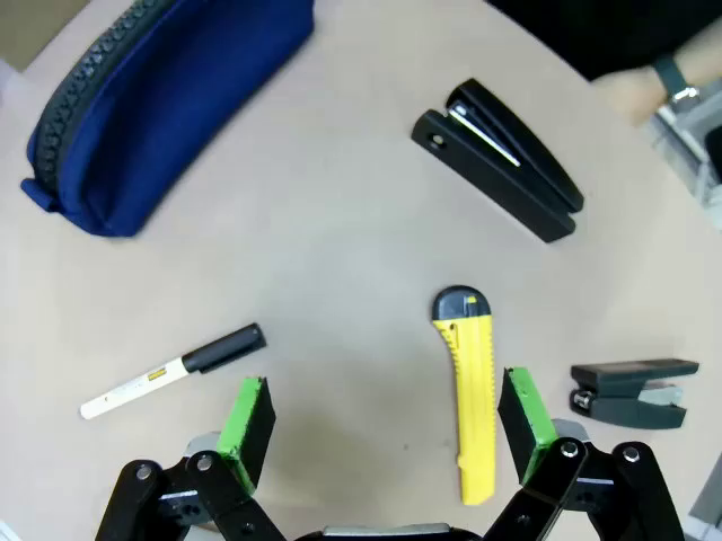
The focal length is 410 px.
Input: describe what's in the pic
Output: A gripper with green-edged fingers is over a light tabletop holding a zippered pouch, a marker, a yellow box cutter and two staplers.
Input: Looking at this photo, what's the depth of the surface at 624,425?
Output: 23.7 centimetres
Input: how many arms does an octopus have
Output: An octopus has eight arms.
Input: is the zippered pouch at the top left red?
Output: No, the pouch is dark blue.
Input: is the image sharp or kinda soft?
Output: It's a bit soft, with fine details slightly smeared.
